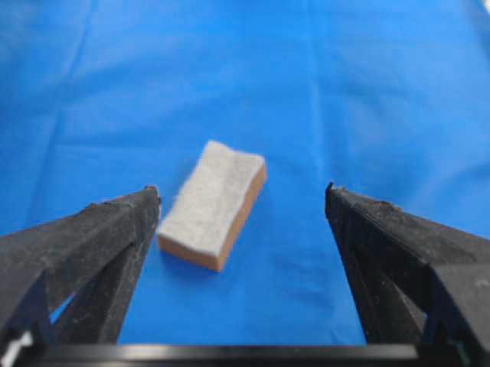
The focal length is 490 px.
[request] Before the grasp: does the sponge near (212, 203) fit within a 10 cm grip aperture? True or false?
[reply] true
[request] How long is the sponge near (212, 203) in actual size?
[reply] 10.8 cm
